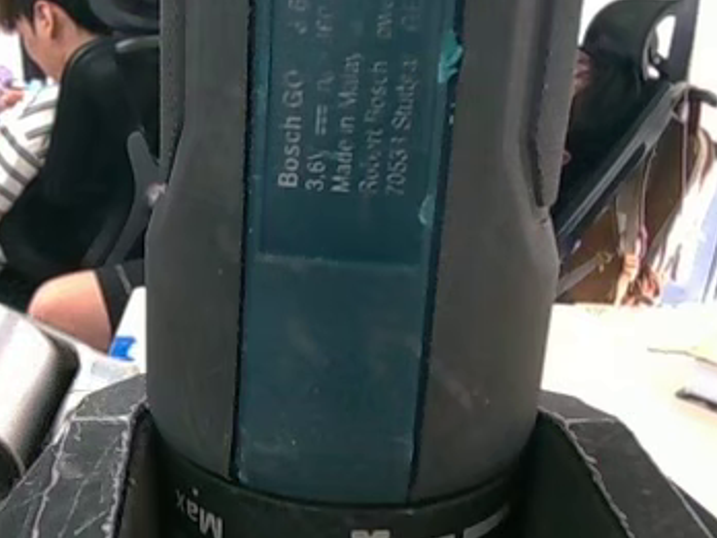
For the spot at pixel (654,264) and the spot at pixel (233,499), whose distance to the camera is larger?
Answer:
the spot at pixel (654,264)
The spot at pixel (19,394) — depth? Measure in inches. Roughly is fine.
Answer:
roughly 11 in
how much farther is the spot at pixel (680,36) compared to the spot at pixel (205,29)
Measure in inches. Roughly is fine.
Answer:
roughly 53 in
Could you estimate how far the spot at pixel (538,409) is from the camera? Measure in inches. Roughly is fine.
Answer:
roughly 3 in
